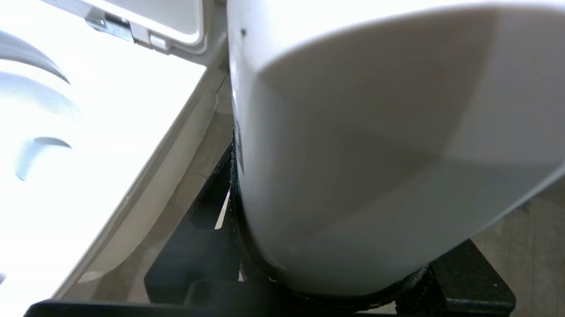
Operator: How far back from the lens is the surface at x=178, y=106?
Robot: 13.6in
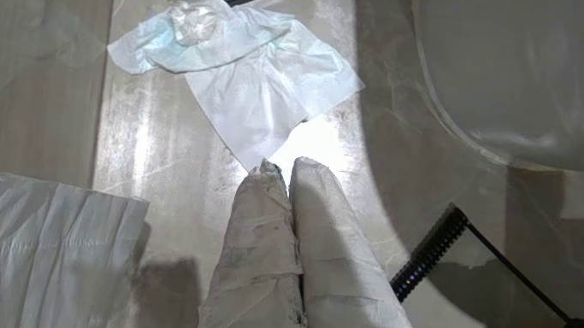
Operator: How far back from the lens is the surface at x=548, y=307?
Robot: 24.8in
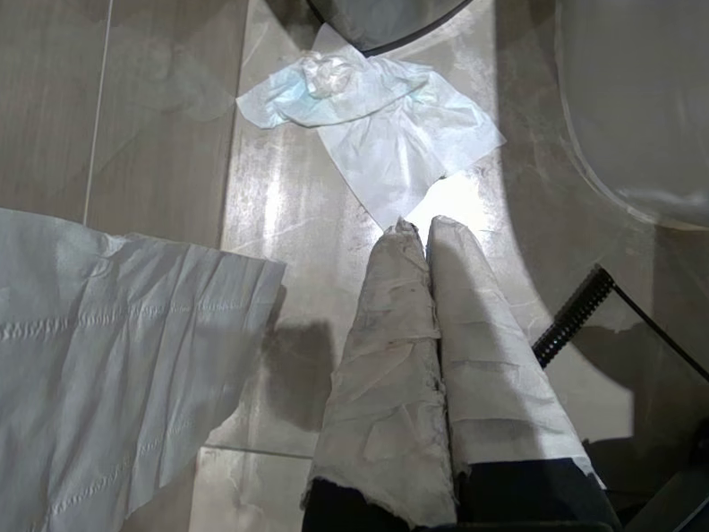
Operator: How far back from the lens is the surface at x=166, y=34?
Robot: 17.0in
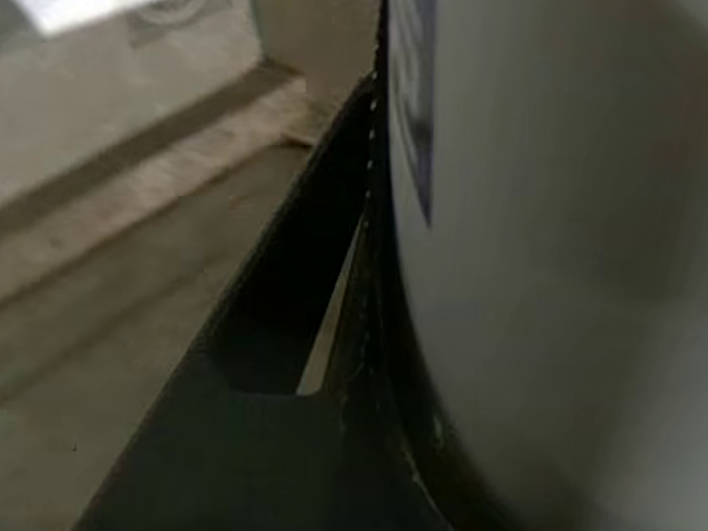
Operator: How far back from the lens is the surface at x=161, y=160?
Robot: 32.4in
